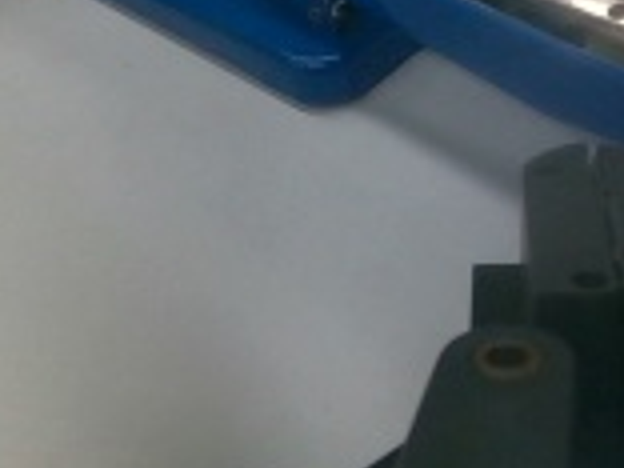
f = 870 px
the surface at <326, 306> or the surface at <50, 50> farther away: surface at <50, 50>
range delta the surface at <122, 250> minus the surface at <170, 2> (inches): -1
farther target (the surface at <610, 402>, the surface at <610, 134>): surface at <610, 134>
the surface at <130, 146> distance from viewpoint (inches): 7
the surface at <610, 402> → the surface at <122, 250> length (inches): 4
